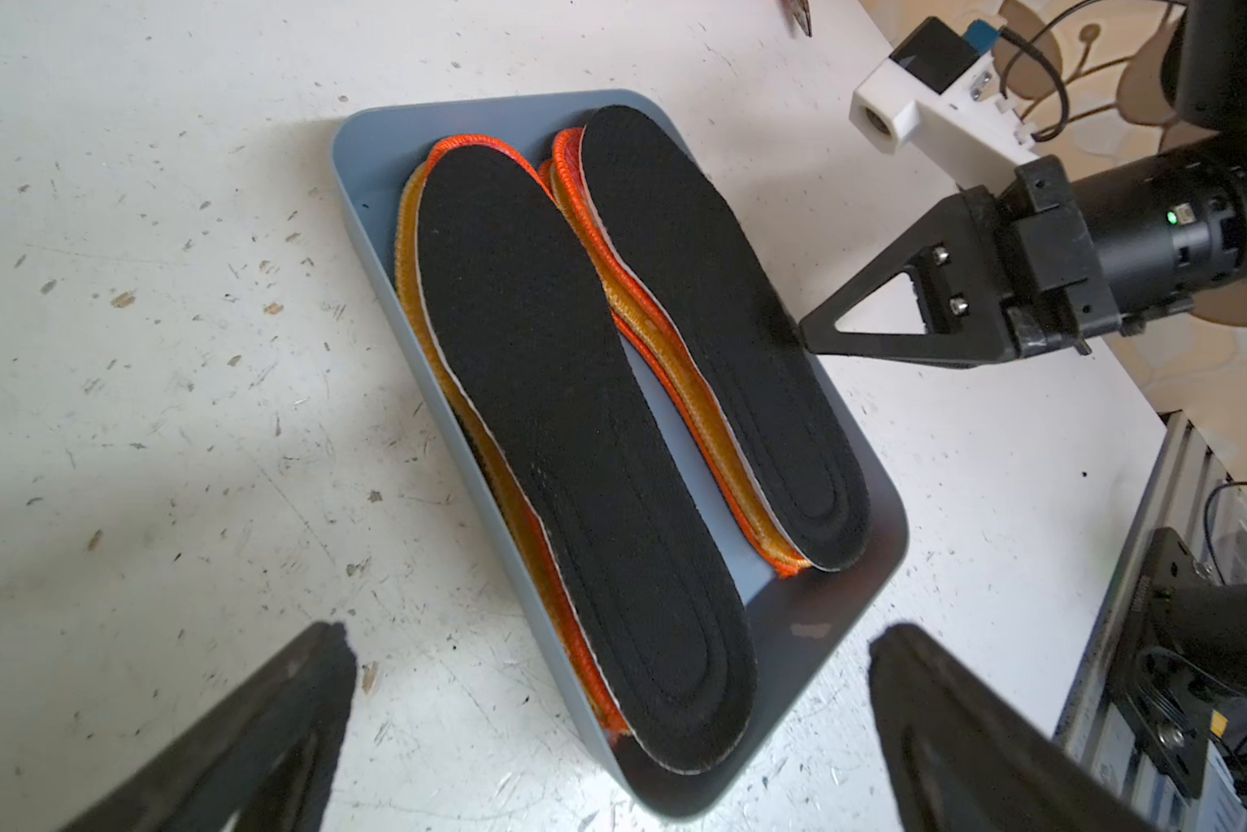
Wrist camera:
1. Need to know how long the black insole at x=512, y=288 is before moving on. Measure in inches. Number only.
9
